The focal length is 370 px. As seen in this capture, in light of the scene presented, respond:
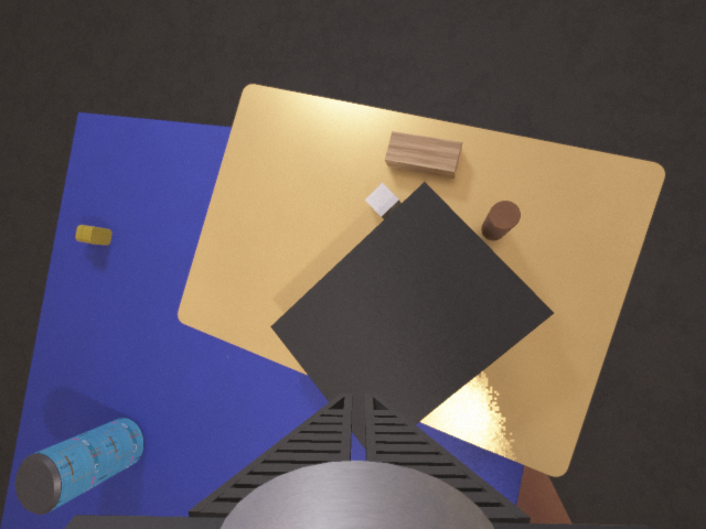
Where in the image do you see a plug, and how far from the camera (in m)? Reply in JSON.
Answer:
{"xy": [93, 235], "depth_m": 0.523}

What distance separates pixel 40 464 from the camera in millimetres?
410

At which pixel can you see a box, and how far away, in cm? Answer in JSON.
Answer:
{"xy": [409, 313], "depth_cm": 37.6}

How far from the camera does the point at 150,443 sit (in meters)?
0.52

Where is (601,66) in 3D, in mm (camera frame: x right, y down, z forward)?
(792, -630, 1181)

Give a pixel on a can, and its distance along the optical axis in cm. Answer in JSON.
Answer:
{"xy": [77, 465], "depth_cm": 42.7}

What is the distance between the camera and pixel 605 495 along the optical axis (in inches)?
44.26

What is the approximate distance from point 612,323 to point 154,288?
568mm

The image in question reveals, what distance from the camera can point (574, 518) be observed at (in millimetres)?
1142

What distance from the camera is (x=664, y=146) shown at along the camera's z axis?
1127mm

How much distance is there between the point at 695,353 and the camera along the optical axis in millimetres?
1083

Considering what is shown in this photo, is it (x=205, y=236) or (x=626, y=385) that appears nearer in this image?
(x=205, y=236)

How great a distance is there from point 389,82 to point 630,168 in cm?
113.7

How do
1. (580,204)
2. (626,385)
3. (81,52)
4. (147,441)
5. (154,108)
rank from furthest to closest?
1. (81,52)
2. (154,108)
3. (626,385)
4. (147,441)
5. (580,204)

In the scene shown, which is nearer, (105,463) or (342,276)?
(342,276)

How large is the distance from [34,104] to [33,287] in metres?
0.89

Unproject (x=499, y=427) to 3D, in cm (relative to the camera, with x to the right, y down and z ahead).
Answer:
(15.9, 17.7, 40.3)

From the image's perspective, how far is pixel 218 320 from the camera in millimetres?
498

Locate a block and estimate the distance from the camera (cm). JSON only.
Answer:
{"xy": [383, 201], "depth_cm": 42.0}

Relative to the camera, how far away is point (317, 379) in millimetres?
398

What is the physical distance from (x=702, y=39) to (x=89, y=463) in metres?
1.77

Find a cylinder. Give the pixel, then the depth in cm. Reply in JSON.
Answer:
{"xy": [500, 219], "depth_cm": 32.8}
